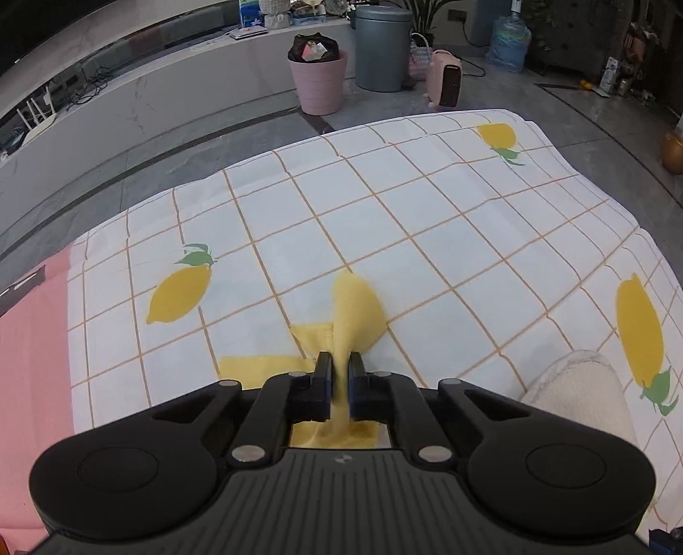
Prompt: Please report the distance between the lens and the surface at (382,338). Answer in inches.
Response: 6.8 inches or so.

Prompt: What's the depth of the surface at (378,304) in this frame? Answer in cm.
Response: Depth: 17.9 centimeters.

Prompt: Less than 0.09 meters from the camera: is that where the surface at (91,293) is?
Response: no

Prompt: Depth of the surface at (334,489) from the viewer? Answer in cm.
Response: About 5.0 centimeters.

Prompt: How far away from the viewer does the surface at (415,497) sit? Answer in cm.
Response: I'd say 4.8 centimeters.

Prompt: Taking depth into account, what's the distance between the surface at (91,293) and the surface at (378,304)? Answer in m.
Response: roughly 0.211 meters

